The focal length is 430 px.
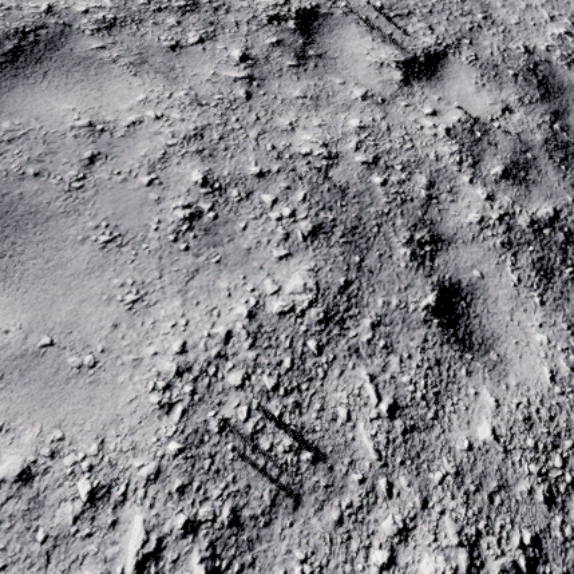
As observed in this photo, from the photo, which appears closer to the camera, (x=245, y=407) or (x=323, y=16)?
(x=245, y=407)

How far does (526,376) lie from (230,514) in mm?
1539

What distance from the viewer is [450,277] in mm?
2395

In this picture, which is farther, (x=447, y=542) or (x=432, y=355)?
(x=432, y=355)

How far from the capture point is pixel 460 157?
297 centimetres

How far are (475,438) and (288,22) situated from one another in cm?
339

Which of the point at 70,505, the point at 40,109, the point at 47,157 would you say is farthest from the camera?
the point at 40,109

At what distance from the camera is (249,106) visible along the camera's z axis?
2.84m

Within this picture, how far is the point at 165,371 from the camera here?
183 centimetres

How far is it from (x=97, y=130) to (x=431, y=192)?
2083 millimetres

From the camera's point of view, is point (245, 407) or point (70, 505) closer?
point (70, 505)

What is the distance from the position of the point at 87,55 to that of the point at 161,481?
2723mm

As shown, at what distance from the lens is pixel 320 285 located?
220 cm

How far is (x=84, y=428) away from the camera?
1656 millimetres

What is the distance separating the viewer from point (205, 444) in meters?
1.71

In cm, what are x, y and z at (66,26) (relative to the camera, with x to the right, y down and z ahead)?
(-157, -185, 293)

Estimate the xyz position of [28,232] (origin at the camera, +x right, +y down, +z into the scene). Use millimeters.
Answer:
(-1255, -269, 2039)

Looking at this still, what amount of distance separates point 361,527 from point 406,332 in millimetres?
899

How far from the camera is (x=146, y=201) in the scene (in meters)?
2.27

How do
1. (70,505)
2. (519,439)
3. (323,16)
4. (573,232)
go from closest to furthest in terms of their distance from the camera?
1. (70,505)
2. (519,439)
3. (573,232)
4. (323,16)

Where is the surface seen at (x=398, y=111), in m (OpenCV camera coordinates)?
(0.81, -1.29, 3.12)

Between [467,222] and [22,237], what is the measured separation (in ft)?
8.10

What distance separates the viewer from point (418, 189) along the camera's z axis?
2.72 m
